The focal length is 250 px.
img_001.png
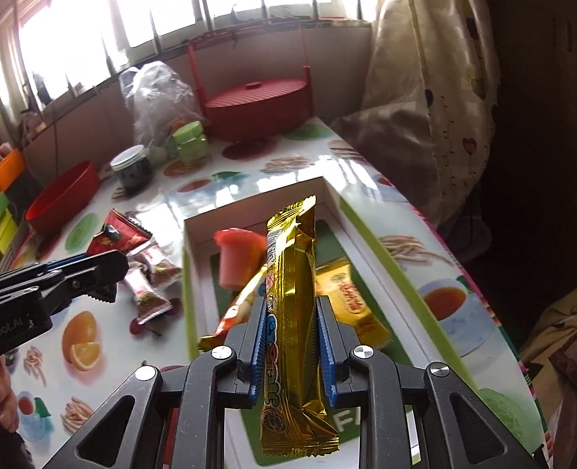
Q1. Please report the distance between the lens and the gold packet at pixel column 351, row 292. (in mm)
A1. 168mm.

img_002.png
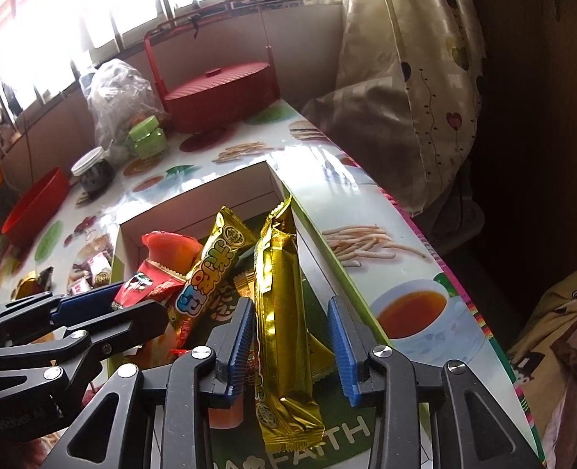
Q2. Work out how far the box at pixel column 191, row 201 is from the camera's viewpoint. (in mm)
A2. 208mm.

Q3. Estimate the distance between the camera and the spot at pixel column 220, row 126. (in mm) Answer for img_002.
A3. 390mm.

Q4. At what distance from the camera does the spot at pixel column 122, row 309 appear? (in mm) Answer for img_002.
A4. 96mm.

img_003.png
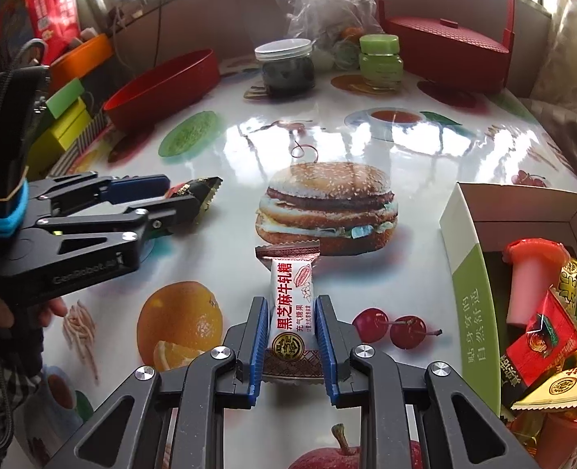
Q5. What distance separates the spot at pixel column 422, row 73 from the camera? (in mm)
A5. 266mm.

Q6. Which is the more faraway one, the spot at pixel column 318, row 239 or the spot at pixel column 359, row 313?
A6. The spot at pixel column 318, row 239.

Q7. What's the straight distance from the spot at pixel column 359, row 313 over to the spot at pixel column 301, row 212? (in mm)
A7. 76mm.

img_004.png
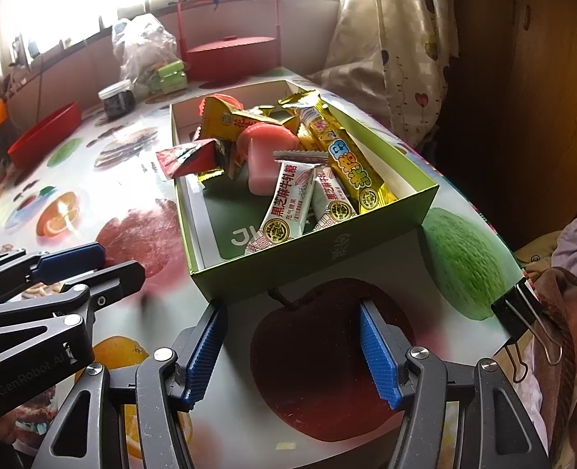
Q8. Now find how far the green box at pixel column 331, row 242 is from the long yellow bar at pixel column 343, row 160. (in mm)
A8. 70mm.

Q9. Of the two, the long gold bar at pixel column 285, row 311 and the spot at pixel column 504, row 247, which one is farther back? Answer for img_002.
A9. The spot at pixel column 504, row 247.

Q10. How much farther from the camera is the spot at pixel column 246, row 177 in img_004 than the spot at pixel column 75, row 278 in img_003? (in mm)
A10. 97mm.

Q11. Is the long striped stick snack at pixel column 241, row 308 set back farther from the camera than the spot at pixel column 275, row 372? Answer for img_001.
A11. Yes.

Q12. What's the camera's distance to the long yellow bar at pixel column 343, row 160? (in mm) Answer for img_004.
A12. 165mm.

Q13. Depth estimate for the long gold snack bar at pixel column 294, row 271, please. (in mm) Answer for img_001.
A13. 117mm.

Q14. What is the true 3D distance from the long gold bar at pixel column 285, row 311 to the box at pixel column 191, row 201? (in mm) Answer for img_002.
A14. 145mm.

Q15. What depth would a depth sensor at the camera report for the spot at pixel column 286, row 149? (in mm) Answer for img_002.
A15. 289mm.

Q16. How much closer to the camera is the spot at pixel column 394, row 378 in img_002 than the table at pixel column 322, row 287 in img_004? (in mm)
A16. 72mm.

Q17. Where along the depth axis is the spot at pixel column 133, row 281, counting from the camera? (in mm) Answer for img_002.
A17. 135mm.

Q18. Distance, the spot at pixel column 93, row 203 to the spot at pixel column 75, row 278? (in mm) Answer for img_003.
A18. 98mm.

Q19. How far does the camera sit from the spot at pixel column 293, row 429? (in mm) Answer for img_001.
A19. 80mm.

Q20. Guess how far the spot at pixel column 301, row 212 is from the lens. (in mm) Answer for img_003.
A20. 167mm.

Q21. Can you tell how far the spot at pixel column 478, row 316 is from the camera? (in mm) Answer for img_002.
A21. 124mm.

